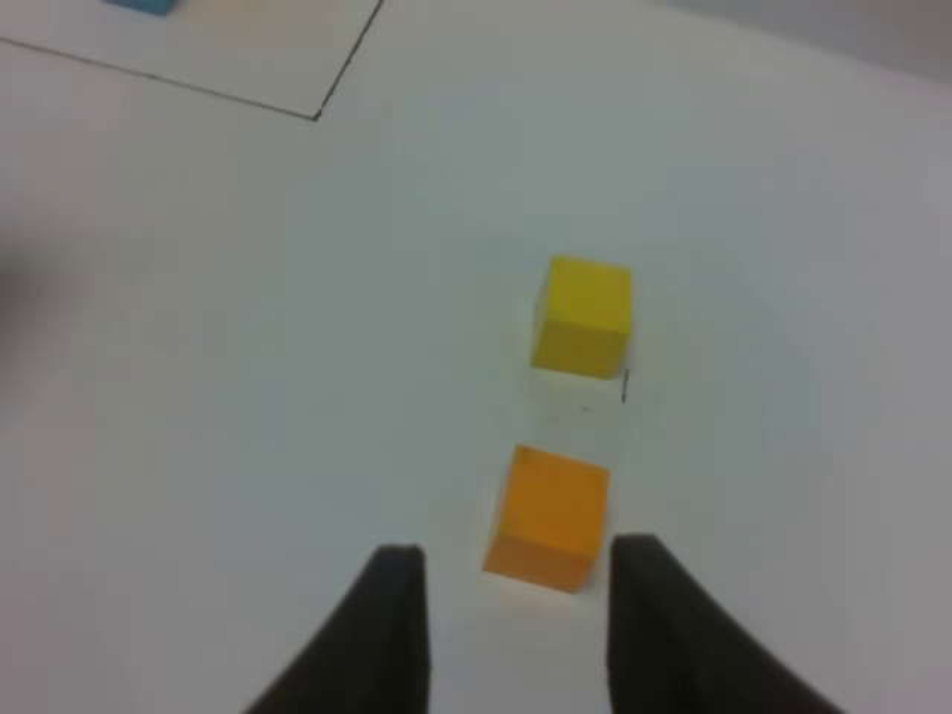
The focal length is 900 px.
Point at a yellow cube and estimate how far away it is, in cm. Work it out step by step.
Pixel: (583, 313)
Edges: (575, 373), (596, 262)
Size in pixels = sqrt((596 - 575)^2 + (373 - 262)^2) = 113 px
Actual size: about 5.5 cm
Depth = focal length * actual size / size in pixels = 900 * 5.5 / 113 = 43.8 cm
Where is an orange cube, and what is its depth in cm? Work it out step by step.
Pixel: (551, 513)
Edges: (535, 583), (568, 458)
Size in pixels = sqrt((568 - 535)^2 + (583 - 458)^2) = 129 px
Actual size: about 5.4 cm
Depth = focal length * actual size / size in pixels = 900 * 5.4 / 129 = 37.7 cm
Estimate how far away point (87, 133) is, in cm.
49.0
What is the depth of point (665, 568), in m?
0.106
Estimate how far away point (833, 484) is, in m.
0.435
